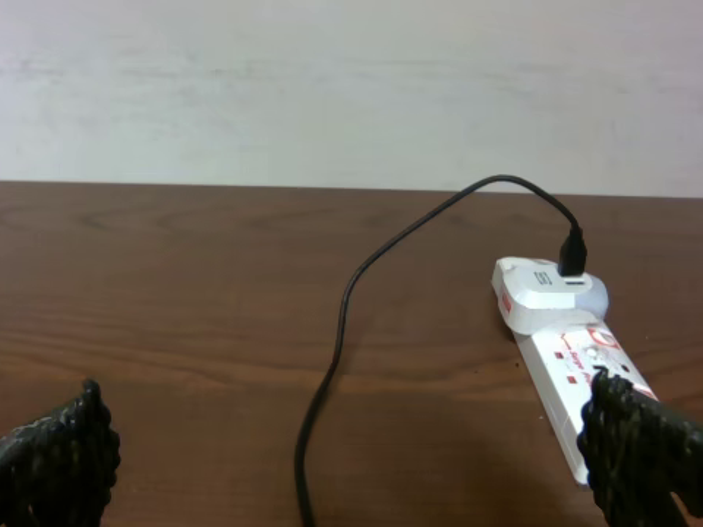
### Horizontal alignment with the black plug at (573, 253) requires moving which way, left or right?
right

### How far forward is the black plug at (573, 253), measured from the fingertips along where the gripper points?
234 millimetres

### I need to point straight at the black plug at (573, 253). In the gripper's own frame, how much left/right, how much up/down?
162 millimetres to the right; 62 millimetres down

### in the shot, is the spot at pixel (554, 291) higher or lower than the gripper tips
higher

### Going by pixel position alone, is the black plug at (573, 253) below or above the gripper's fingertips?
above

